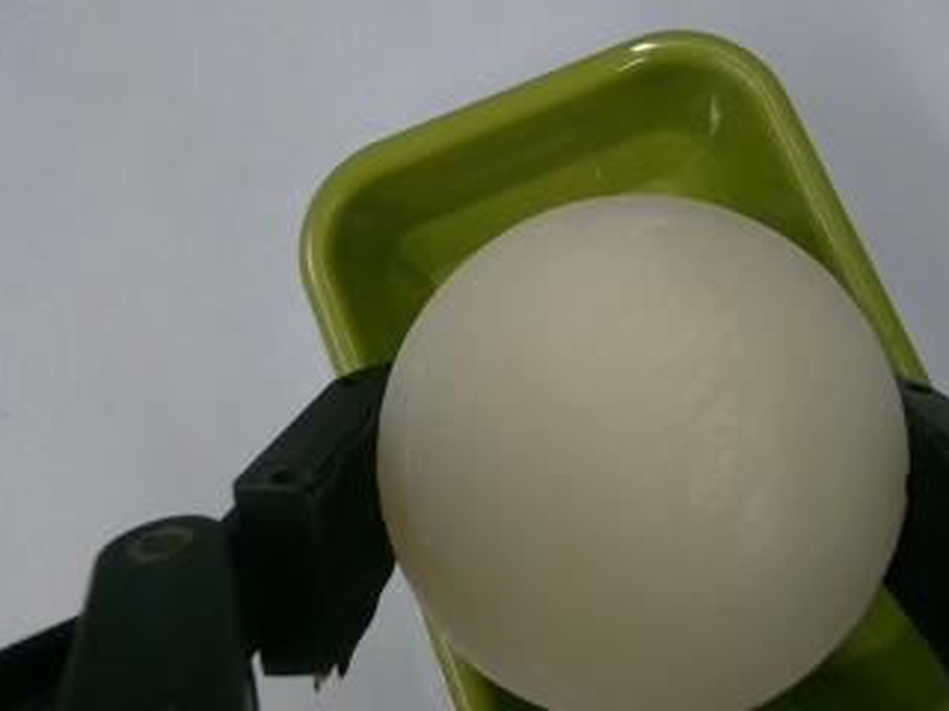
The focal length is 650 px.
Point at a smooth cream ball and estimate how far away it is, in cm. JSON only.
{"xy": [645, 457], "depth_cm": 6.9}
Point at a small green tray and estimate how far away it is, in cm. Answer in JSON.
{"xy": [662, 117], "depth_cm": 12.7}
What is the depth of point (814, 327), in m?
0.07
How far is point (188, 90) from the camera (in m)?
0.16
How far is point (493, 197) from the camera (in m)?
0.13
